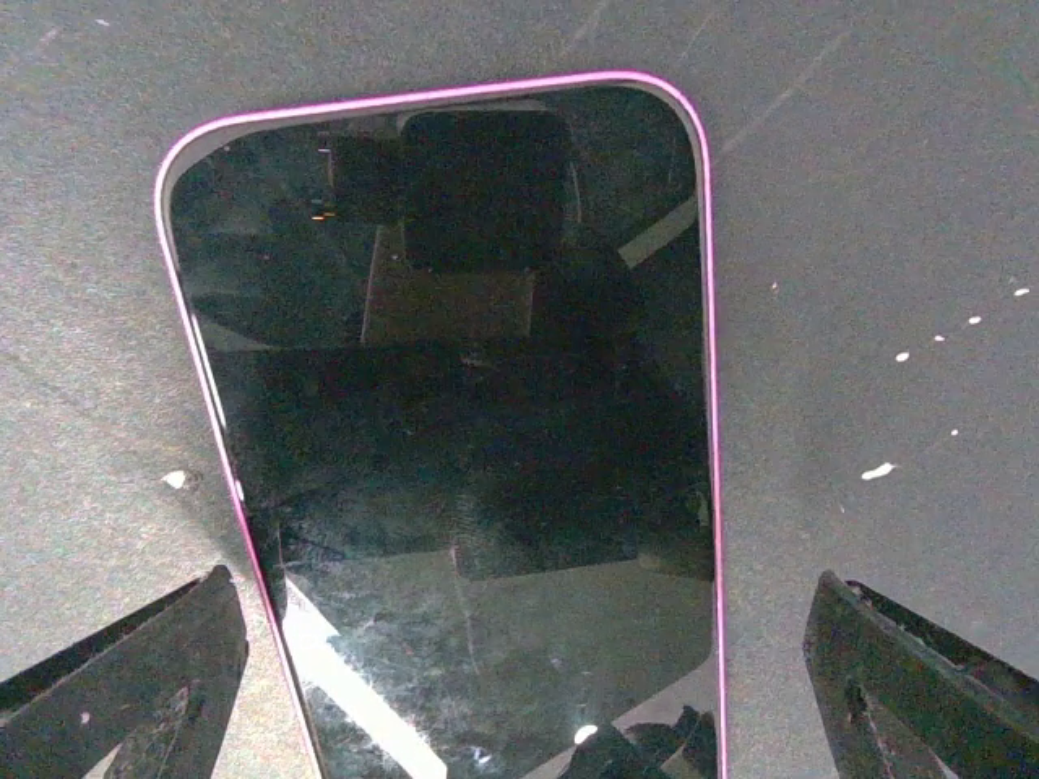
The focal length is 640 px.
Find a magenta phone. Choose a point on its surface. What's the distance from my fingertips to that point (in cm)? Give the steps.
Where the fingertips would meet: at (525, 615), depth ≈ 9.6 cm
Magenta phone: at (471, 438), depth ≈ 9.8 cm
Ahead = object depth − fingertip depth = 9.8 − 9.6 = 0.2 cm
Right of the fingertips ≈ -0.8 cm
Down from the fingertips ≈ -2.6 cm
Straight-line distance = √(ahead² + right² + down²) = √(0.2² + (-0.8)² + (-2.6)²) = 2.7 cm
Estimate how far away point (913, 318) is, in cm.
10.3
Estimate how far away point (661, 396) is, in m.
0.100
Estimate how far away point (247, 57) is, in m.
0.082
